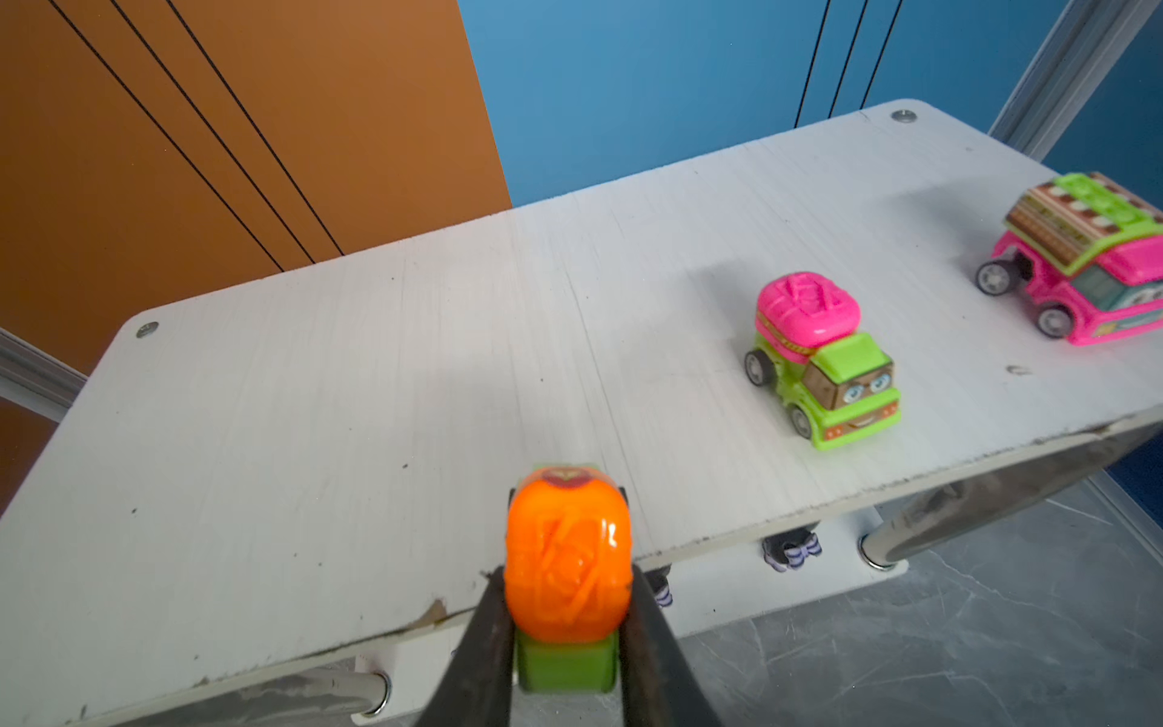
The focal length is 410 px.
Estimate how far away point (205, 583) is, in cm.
14.4
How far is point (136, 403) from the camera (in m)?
0.204
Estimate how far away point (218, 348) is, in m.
0.219
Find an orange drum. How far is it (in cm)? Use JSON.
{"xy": [567, 541], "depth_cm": 7.3}
